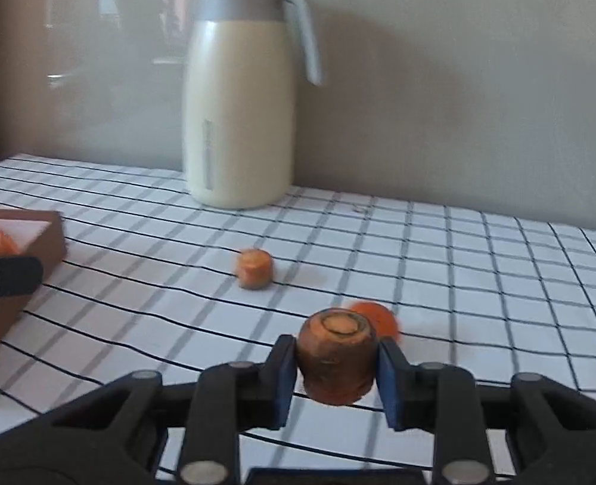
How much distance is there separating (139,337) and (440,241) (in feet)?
1.055

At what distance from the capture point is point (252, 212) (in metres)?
0.519

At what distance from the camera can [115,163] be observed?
0.700 meters

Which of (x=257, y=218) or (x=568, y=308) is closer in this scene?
(x=568, y=308)

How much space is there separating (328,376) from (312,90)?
49.7cm

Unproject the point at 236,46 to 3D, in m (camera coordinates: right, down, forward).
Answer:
(-0.069, -0.210, 0.444)

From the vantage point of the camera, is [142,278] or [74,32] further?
[74,32]

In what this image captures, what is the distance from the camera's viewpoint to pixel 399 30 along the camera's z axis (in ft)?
1.651

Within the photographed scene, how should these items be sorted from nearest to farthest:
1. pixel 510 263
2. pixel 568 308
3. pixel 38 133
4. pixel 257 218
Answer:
1. pixel 568 308
2. pixel 510 263
3. pixel 257 218
4. pixel 38 133

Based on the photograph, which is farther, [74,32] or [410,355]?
[74,32]

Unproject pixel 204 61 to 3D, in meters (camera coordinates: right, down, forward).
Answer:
(-0.107, -0.201, 0.460)

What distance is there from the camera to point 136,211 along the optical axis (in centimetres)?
50.9

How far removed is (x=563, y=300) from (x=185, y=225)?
15.69 inches

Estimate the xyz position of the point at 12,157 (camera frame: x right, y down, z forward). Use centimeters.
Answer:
(-54.9, -15.9, 70.9)

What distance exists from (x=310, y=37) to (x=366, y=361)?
0.401m

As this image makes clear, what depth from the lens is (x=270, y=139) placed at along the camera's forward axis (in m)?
0.496

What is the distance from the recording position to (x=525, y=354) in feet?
0.974

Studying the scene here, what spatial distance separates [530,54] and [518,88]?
48 mm

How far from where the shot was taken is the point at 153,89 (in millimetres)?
628

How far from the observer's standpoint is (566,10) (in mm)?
424

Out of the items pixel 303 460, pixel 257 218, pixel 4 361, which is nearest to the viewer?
pixel 303 460

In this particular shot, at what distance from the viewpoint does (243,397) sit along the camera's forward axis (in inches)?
3.74

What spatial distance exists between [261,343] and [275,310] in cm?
4.1
